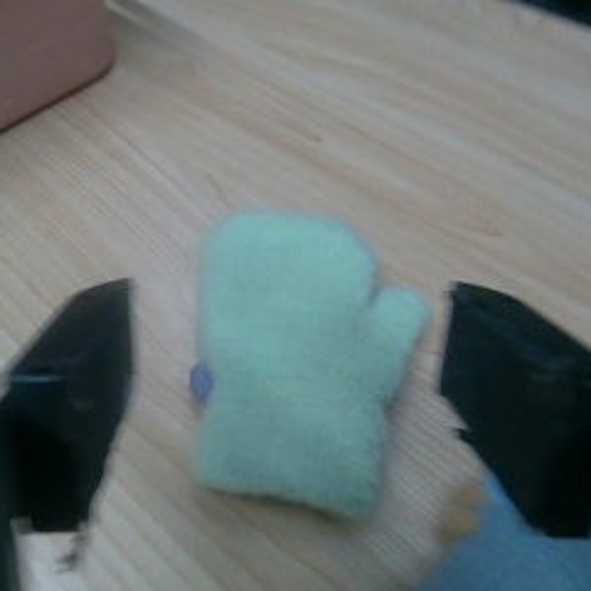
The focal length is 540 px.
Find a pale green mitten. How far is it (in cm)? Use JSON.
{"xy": [306, 338], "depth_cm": 18.6}
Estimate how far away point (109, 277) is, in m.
0.23
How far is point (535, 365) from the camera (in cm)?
7.2
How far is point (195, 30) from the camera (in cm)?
33.8
